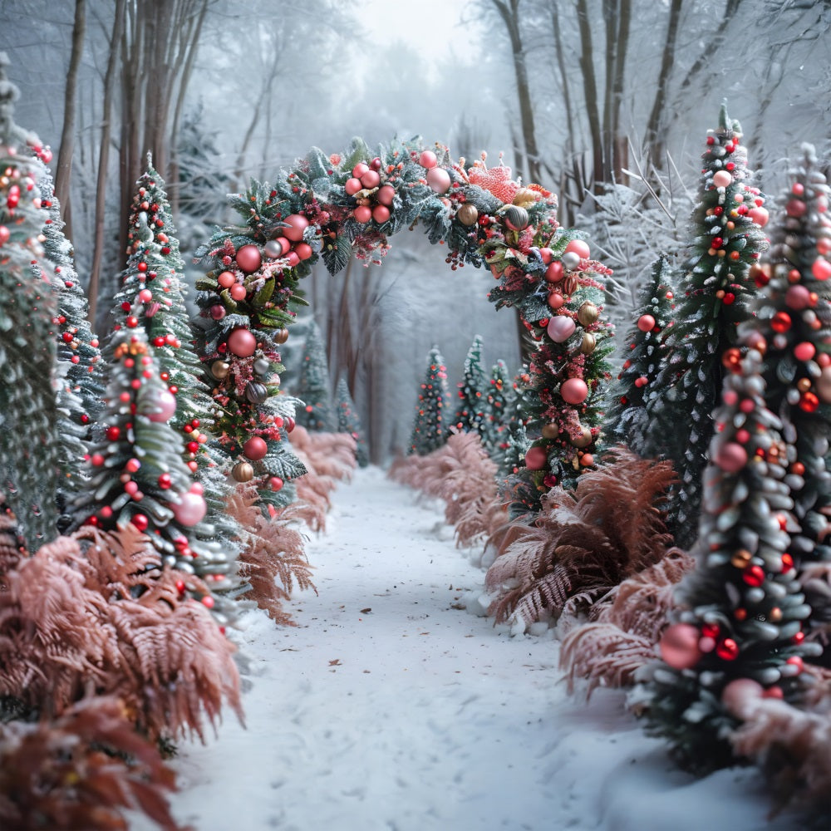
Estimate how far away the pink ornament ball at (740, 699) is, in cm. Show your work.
Endpoints: (752, 679), (730, 712)
Actual span ≈ 14.4 cm
Span in the image = √((752 − 730)² + (712 − 679)²) = 40 px
Focal length ≈ 650 px
Depth = focal length × actual span / span in the image = 650 × 14.4 / 40 = 234.0 cm
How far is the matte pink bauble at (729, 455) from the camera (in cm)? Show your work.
Endpoints: (715, 459), (747, 459)
Actual span ≈ 12.3 cm
Span in the image = 747 − 715 = 32 px
Depth = focal length × actual span / span in the image = 650 × 12.3 / 32 = 249.8 cm
